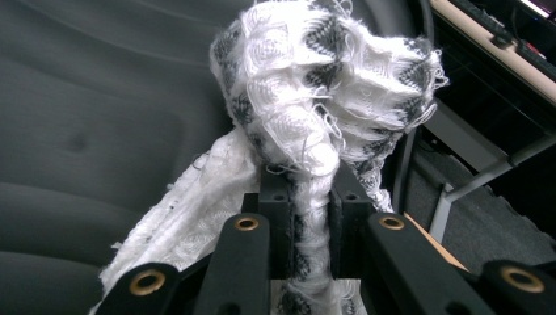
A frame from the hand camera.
> What's the distance from my viewpoint to the surface at (x=300, y=172)?
Estimated at 8.7 cm.
> What's the depth to the bunched white-and-grey cloth @ (x=321, y=92)?
The camera is 9.1 cm from the bunched white-and-grey cloth @ (x=321, y=92).
> Along the viewing direction, how far away is the surface at (x=274, y=32)?
It's about 8.5 cm away.
> Tell me the distance between the camera and the surface at (x=367, y=110).
Roughly 10.0 cm.
